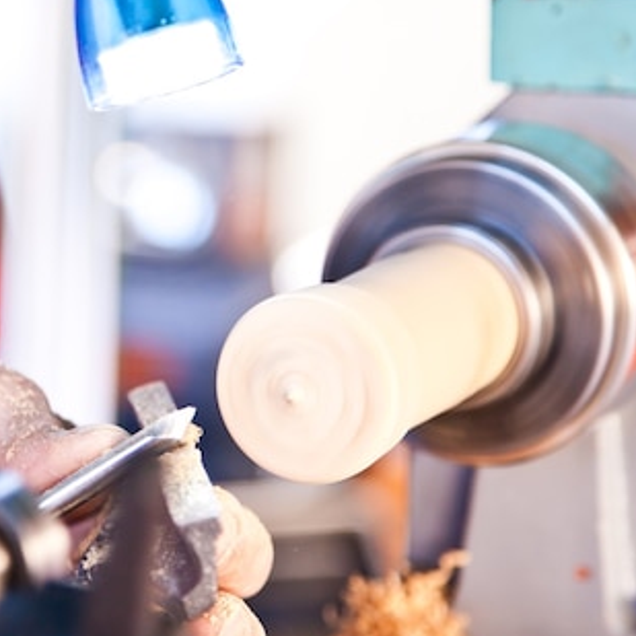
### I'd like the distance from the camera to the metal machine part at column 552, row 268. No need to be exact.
About 26 inches.

